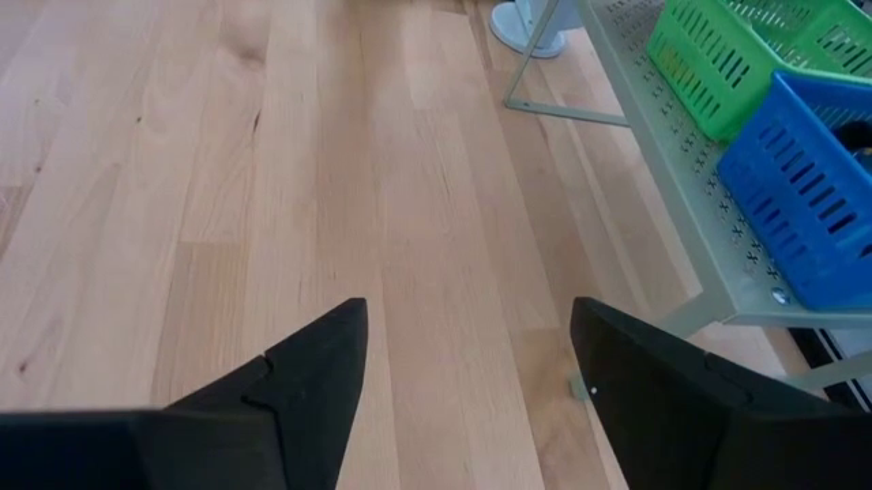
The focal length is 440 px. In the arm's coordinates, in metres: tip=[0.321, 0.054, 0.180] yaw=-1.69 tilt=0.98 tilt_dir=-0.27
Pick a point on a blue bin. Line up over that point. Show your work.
Blue bin: pixel (797, 183)
Going straight down, the gripper lands at: (376, 451)
Gap right in the picture: about 0.165 m
Gap up in the picture: about 0.093 m
Picture right, in the arm's axes = (cos(yaw), sin(yaw)) = (cos(-1.69), sin(-1.69)) = (-0.119, -0.993)
Picture up, in the arm's axes = (-sin(yaw), cos(yaw)) = (0.993, -0.119)
Move = gap right * picture right + gap up * picture up = 0.165 * (-0.119, -0.993) + 0.093 * (0.993, -0.119) = (0.073, -0.175) m
Goal = tip + move = (0.321, 0.054) + (0.073, -0.175) = (0.394, -0.121) m
Distance to move = sqrt(0.073^2 + (-0.175)^2) = 0.190 m
Lined up before moving (within 0.02 m)? 0.190 >= 0.02, so no
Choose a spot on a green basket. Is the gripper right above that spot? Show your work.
Green basket: pixel (722, 41)
Going straight down, the gripper lands at: (376, 451)
Gap right in the picture: about 0.156 m
Gap up in the picture: about 0.189 m
Picture right, in the arm's axes = (cos(yaw), sin(yaw)) = (cos(-1.69), sin(-1.69)) = (-0.119, -0.993)
Picture up, in the arm's axes = (-sin(yaw), cos(yaw)) = (0.993, -0.119)
Move = gap right * picture right + gap up * picture up = 0.156 * (-0.119, -0.993) + 0.189 * (0.993, -0.119) = (0.169, -0.177) m
Goal = tip + move = (0.321, 0.054) + (0.169, -0.177) = (0.490, -0.123) m
Distance to move = sqrt(0.169^2 + (-0.177)^2) = 0.245 m
Lined up (within 0.02 m)? 0.245 >= 0.02, so no
